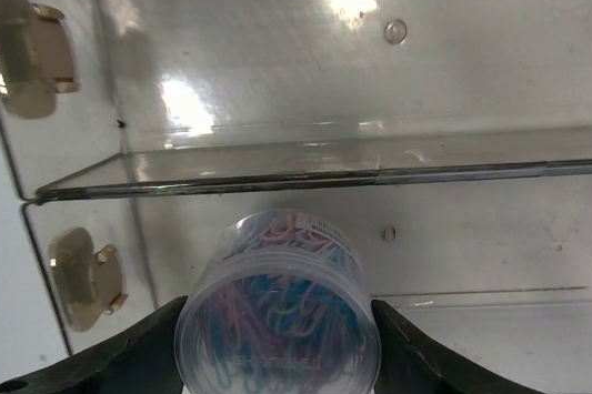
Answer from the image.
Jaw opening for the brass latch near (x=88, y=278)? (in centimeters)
approximately 2.5 cm
